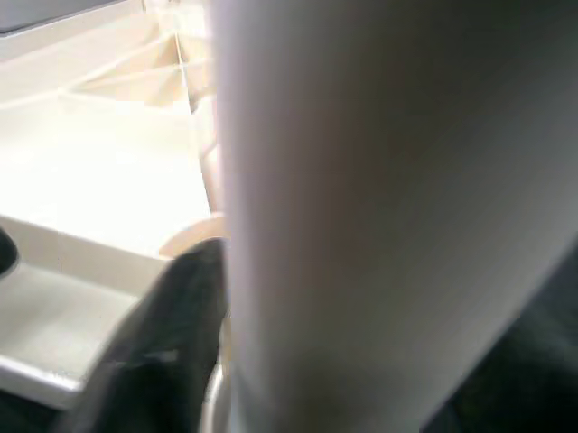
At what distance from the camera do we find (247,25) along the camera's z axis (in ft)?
0.14

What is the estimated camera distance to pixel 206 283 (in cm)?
7.1

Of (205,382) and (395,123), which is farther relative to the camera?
(205,382)

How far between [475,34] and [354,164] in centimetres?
1.9

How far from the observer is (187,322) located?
0.212 ft

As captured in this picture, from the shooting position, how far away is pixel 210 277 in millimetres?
72

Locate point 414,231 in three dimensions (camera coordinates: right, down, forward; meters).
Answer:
(0.017, 0.003, 0.049)

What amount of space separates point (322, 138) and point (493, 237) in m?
0.03

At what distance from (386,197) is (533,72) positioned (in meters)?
0.02

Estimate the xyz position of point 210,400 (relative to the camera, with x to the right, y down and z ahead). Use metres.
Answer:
(-0.016, 0.038, 0.073)

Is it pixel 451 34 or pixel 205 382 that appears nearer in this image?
pixel 451 34

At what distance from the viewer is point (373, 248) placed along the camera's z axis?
51mm

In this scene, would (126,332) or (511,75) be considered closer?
(511,75)

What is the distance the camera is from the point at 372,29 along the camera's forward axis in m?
0.04

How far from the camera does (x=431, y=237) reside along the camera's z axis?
50 mm

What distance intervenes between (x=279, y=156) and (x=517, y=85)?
0.03m

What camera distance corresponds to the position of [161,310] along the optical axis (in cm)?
6.5

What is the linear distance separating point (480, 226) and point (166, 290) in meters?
0.06

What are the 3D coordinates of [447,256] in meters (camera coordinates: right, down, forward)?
(0.022, 0.006, 0.052)

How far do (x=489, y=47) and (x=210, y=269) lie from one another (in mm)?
59

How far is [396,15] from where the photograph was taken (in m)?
0.04
